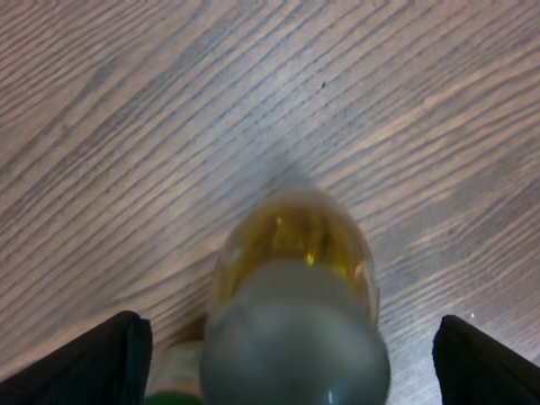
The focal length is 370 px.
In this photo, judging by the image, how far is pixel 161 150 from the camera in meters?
0.22

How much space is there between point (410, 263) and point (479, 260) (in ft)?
0.14

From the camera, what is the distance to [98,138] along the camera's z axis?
0.22 m

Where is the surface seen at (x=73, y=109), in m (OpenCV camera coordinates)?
(-0.116, -0.055, 0.221)

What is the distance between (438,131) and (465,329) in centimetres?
15.7

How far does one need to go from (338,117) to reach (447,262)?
0.354 feet

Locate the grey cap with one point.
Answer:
(296, 349)

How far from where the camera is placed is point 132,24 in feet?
0.71

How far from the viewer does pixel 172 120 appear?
0.22 metres

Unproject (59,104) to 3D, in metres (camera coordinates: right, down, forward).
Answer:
(-0.125, -0.059, 0.221)

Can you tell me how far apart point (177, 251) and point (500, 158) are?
0.653ft

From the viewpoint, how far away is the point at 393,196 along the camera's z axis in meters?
0.21

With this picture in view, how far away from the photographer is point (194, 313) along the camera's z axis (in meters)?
0.22

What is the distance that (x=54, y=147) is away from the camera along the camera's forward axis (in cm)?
22.3

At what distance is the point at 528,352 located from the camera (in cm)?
21.2
